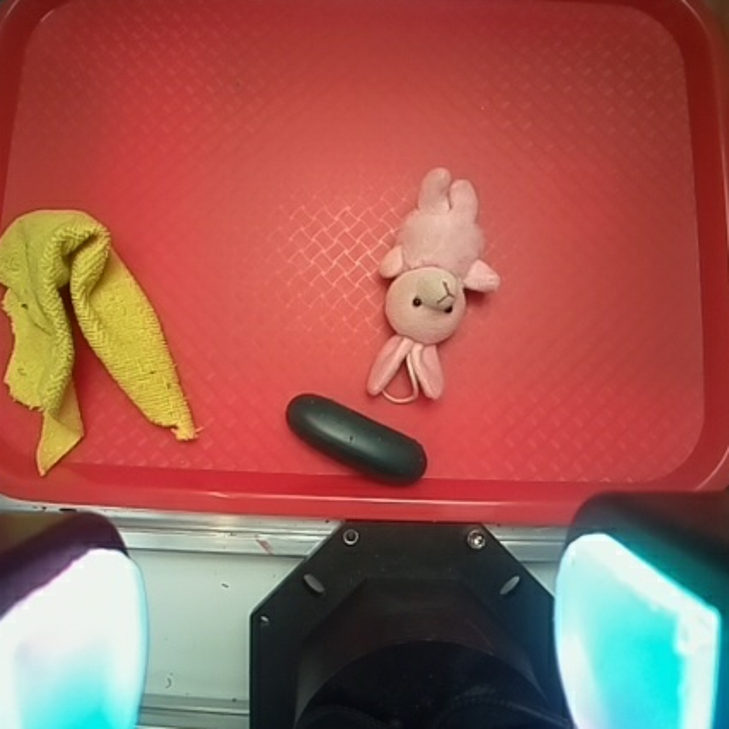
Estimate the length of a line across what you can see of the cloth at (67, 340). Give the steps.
True size ~ 8.4 cm
Edge pixels: (9, 361), (155, 310)
Size in pixels = sqrt((155 - 9)**2 + (361 - 310)**2) = 155 px
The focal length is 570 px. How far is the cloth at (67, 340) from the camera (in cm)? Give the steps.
Depth = focal length * true size / size in pixels = 570 * 8.4 / 155 = 30.9 cm
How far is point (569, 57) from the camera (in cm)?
30.9
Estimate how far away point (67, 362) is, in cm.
27.5
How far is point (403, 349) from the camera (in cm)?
28.1
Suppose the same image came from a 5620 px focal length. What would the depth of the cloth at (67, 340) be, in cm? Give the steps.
Depth = focal length * true size / size in pixels = 5620 * 8.4 / 155 = 304.6 cm
